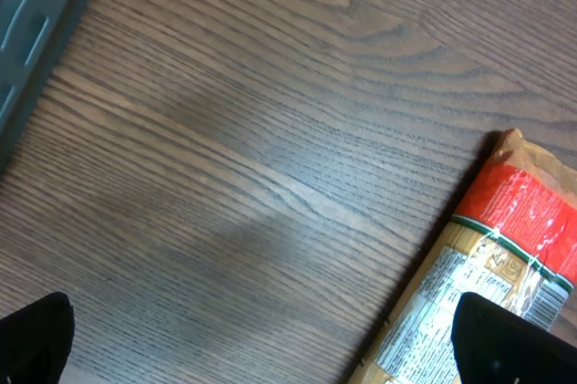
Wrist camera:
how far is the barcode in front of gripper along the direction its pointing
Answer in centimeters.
8.7

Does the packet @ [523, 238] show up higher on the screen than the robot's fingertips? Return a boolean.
true

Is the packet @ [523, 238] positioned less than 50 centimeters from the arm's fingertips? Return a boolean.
true

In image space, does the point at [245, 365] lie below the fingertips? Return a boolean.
true

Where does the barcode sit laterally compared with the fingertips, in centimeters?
right by 17.1

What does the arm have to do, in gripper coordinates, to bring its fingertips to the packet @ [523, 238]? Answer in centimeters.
right by 15.3, down by 4.5, forward by 9.9

